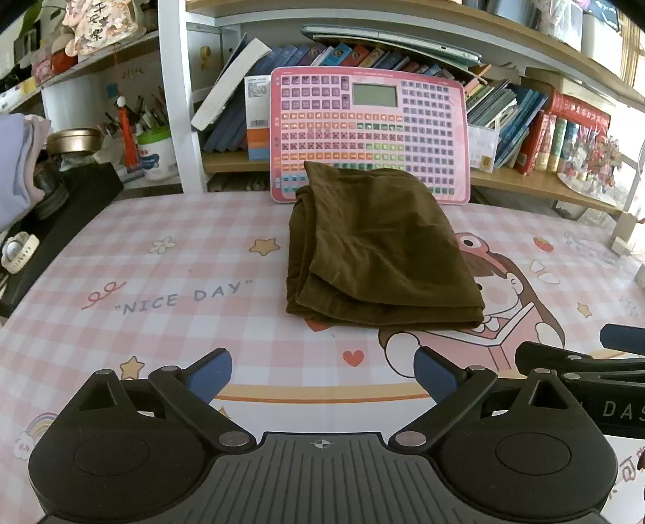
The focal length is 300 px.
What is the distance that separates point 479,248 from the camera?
35.1 centimetres

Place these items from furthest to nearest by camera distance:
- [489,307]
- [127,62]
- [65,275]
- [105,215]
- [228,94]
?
1. [127,62]
2. [105,215]
3. [228,94]
4. [65,275]
5. [489,307]

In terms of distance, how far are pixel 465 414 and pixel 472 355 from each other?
7.48 inches

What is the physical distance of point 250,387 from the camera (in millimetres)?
210

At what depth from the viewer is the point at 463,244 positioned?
1.176 ft

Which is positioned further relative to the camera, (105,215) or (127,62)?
(127,62)

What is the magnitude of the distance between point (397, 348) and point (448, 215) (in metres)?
0.26

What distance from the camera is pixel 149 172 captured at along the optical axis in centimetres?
50.0

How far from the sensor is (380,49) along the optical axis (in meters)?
0.38

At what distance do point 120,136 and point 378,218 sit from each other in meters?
0.65

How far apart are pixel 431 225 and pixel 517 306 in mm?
130

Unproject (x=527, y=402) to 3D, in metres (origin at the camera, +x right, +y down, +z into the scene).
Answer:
(0.056, 0.034, 0.063)

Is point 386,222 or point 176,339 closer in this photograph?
point 176,339

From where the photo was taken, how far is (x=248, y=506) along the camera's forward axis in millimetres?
40

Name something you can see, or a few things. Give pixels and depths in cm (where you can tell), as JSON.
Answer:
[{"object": "pink checked table mat", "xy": [169, 282], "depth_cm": 29.7}, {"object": "pink keyboard toy", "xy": [369, 133], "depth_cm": 40.6}, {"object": "olive-brown garment", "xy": [375, 246], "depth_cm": 27.6}, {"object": "watch", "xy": [16, 250]}]

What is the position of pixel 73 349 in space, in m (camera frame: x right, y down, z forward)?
(-0.252, 0.073, 0.219)

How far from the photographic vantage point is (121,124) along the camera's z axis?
0.40 meters

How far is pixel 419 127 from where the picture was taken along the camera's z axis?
0.41 meters
